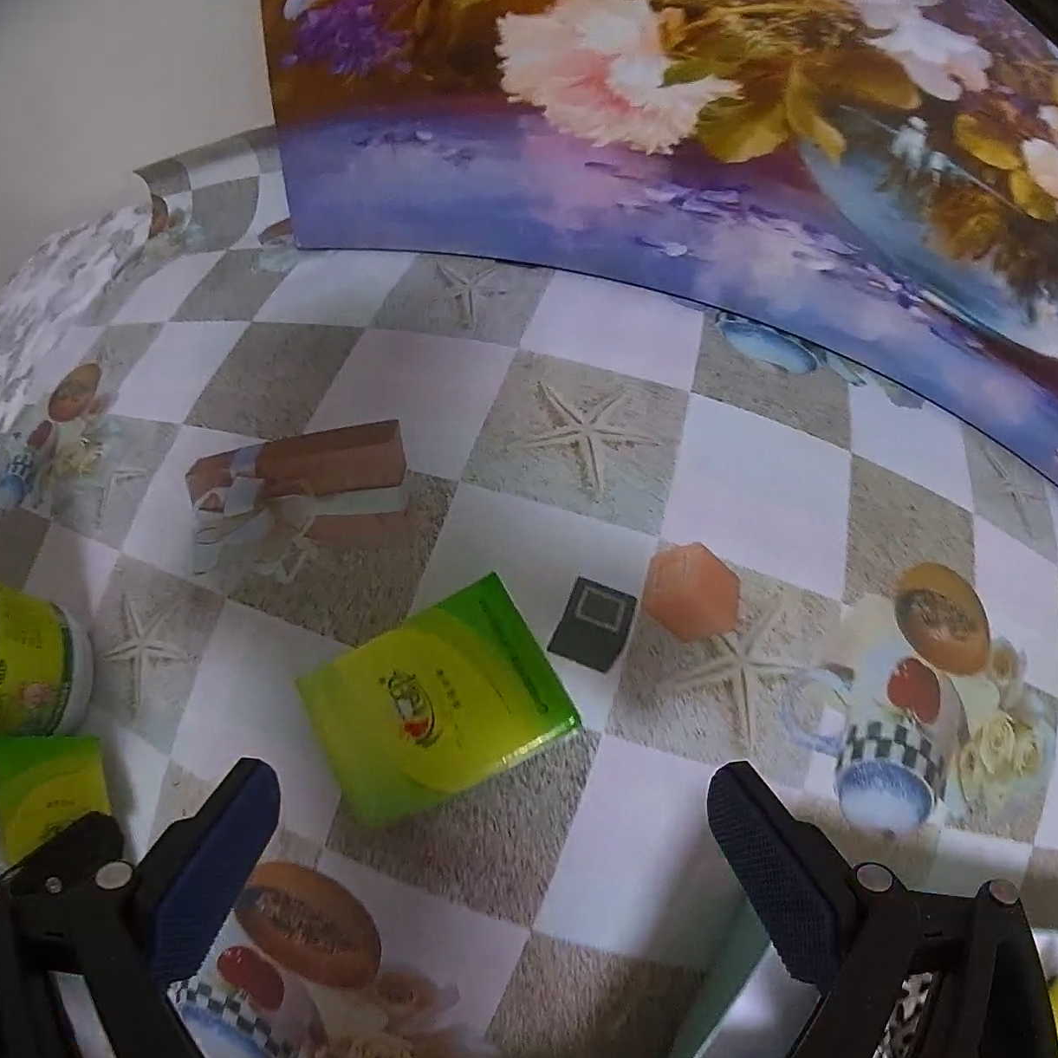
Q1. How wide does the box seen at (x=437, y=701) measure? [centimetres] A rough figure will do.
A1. 6 centimeters

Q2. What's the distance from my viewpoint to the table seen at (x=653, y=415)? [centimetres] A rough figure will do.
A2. 17 centimeters

